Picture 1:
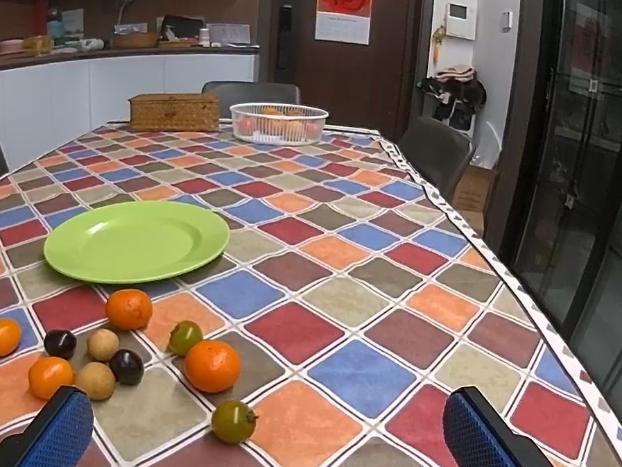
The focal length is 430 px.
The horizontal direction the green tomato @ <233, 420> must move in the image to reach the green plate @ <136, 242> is left.
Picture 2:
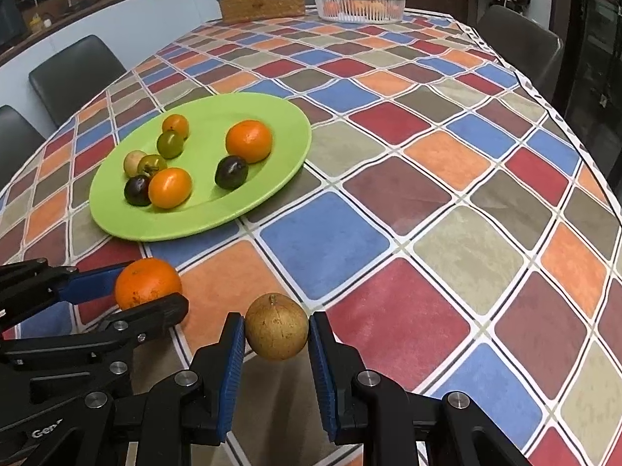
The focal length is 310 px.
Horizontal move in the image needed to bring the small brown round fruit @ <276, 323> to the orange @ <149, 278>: left.
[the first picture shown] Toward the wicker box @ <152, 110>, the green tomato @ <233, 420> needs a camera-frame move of 11.9 in to the left, 20.4 in up and 33.8 in forward.
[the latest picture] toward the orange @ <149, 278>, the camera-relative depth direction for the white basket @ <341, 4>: closer
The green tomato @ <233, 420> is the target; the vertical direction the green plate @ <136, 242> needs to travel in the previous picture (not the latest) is down.
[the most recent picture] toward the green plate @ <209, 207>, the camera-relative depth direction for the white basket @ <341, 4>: closer
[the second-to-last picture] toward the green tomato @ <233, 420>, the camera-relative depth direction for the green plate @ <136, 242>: closer
